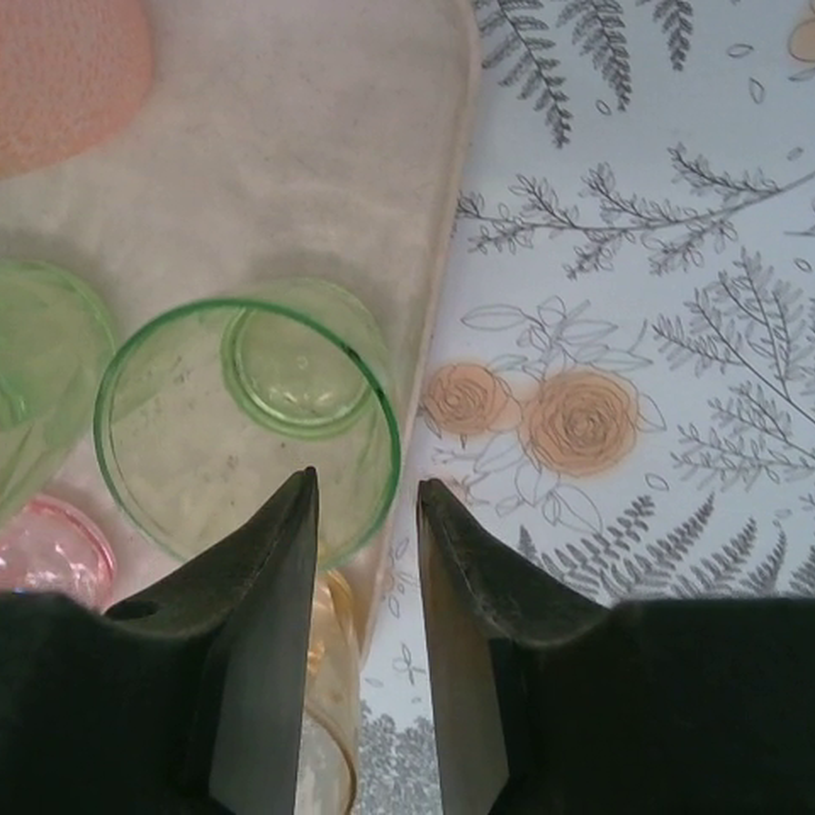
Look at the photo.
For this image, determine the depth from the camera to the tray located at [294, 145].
Depth: 8.1 in.
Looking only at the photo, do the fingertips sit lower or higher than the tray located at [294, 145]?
The fingertips are lower in the photo.
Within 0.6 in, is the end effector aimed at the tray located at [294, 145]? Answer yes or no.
no
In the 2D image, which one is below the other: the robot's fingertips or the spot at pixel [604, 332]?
In the 2D image, the robot's fingertips are below the spot at pixel [604, 332].
